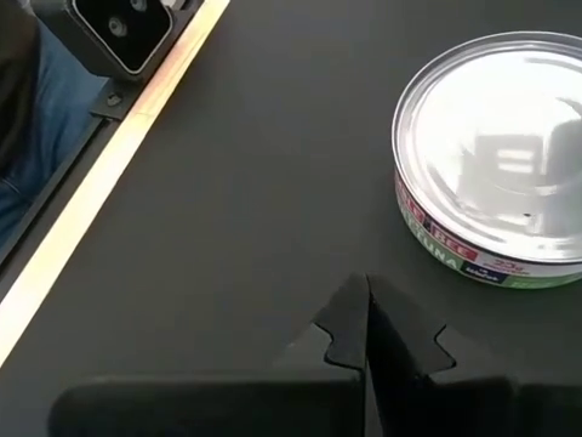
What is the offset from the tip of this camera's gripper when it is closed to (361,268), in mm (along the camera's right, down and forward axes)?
(5, 0, 38)

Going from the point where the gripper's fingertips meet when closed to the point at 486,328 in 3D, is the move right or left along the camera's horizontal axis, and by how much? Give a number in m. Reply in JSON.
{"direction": "right", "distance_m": 0.043}

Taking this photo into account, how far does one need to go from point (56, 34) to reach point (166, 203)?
3.67 inches

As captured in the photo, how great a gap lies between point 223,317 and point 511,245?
10.3 centimetres

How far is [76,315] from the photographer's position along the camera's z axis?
170mm

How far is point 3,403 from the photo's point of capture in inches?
6.35

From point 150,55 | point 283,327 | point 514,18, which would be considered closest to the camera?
point 283,327

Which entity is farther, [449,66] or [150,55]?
[150,55]

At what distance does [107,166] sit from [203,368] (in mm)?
112

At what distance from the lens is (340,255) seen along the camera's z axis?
15.0 cm

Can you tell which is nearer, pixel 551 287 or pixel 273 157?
pixel 551 287

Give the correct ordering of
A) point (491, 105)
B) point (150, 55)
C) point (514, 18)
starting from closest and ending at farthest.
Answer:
point (491, 105)
point (514, 18)
point (150, 55)

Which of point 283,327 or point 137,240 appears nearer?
point 283,327

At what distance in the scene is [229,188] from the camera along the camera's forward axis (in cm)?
17.7

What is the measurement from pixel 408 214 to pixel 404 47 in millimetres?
99

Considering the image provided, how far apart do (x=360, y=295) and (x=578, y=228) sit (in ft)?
0.22

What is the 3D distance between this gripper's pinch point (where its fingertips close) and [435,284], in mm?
41

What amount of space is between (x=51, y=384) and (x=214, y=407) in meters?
0.16

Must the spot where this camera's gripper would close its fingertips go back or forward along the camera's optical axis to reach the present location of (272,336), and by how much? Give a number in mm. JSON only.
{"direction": "forward", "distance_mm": 37}

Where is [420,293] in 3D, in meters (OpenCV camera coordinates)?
(0.046, 0.026, 0.136)

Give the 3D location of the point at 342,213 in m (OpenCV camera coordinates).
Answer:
(0.021, -0.002, 0.158)

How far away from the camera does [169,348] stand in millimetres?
153

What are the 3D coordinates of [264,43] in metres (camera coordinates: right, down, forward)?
(-0.013, -0.092, 0.211)

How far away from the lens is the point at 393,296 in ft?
0.28

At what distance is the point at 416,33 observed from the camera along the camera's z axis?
188 mm

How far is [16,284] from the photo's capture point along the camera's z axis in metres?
0.18

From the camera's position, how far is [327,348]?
2.51 inches
